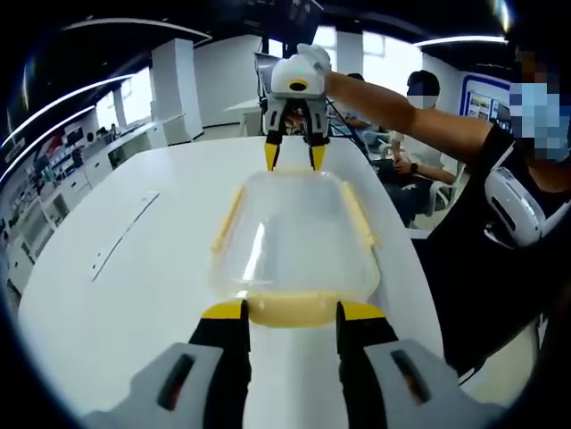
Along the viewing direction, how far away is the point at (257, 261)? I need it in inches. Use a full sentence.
In camera coordinates, the point at (257, 261) has a depth of 9.0 inches.
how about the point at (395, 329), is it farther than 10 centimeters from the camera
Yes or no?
yes
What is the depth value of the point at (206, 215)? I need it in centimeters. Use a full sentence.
The point at (206, 215) is at a depth of 33.7 centimeters.
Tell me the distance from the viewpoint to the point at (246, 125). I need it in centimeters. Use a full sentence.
From the lens, the point at (246, 125) is about 232.7 centimeters away.
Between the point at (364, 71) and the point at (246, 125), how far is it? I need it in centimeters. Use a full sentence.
The point at (364, 71) lies at a distance from the point at (246, 125) of about 345.7 centimeters.
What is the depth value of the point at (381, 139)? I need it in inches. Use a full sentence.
The point at (381, 139) sits 62.4 inches from the camera.
